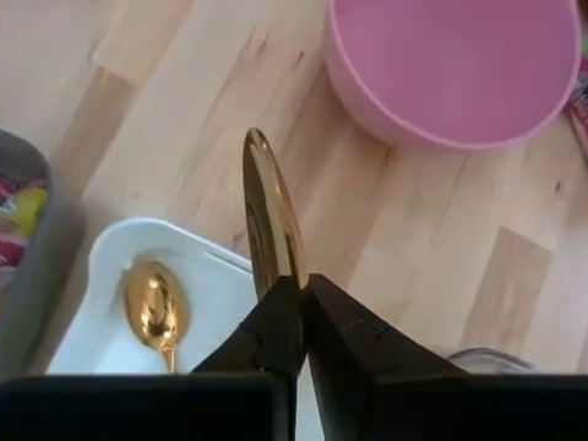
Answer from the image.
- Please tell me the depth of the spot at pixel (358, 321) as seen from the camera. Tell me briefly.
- About 0.077 m from the camera.
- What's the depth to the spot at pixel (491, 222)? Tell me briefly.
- Approximately 0.293 m.
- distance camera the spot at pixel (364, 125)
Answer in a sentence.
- The depth is 0.239 m.
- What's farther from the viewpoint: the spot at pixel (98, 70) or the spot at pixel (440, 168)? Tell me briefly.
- Probably the spot at pixel (440, 168).
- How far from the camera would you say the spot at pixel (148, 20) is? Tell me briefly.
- Depth: 0.255 m.
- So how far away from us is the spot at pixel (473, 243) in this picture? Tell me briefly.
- Roughly 0.287 m from the viewpoint.
